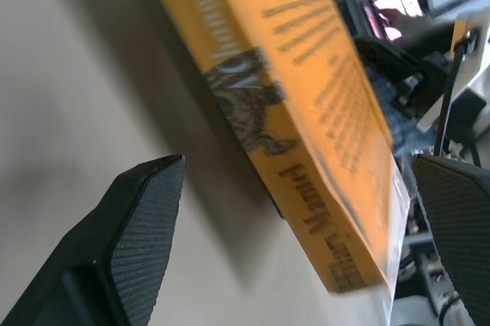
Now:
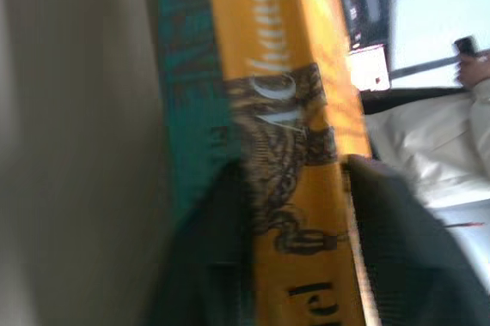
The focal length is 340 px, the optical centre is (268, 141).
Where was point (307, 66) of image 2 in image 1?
moved
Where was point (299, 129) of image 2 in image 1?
moved
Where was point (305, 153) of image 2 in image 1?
moved
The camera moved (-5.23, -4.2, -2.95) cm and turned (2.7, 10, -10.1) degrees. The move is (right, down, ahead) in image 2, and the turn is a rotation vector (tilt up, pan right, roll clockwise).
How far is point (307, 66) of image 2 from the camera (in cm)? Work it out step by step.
In image 1: it moved, so can't triangulate
Depth ≈ 8.1 cm
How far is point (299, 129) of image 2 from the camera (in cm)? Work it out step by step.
In image 1: it moved, so can't triangulate
Depth ≈ 8.0 cm
